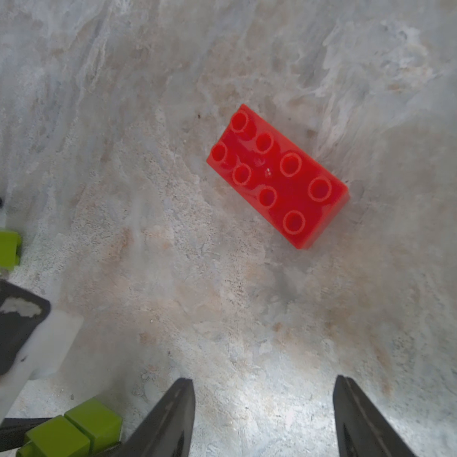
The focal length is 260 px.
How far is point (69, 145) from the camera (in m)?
0.198
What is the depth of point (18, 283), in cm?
22.2
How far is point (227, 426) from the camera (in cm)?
14.4
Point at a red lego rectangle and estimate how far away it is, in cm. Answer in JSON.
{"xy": [287, 186], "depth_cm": 11.3}
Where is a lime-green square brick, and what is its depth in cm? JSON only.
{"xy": [96, 421], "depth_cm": 16.9}
